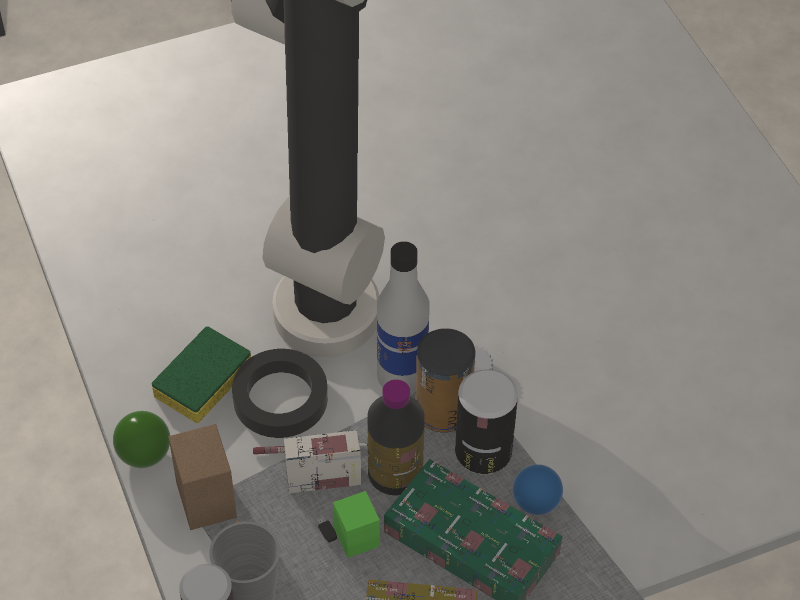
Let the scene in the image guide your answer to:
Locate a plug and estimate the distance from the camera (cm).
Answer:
[327,530], 198.0 cm

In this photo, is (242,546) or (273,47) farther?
(273,47)

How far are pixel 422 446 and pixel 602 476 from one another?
0.220m

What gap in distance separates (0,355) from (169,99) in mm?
803

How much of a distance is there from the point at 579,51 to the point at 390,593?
0.938 meters

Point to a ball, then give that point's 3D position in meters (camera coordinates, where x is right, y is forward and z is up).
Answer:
(141, 439), at (-0.291, 1.994, -0.157)

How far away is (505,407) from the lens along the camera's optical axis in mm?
1946

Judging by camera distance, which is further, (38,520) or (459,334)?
(38,520)

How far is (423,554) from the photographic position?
196.6 cm

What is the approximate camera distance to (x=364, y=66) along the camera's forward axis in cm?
245.0

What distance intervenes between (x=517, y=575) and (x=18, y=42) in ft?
6.494

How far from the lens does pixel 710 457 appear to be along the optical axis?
6.747 feet

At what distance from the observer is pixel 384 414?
1.923 metres

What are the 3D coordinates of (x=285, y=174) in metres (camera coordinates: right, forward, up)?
(-0.150, 2.324, 0.165)

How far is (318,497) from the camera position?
201.6 centimetres

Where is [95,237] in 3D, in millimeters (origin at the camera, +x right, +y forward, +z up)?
(-387, 2255, 80)

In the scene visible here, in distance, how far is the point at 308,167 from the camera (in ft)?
6.314

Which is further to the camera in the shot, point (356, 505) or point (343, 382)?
point (343, 382)

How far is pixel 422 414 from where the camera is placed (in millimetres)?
1946
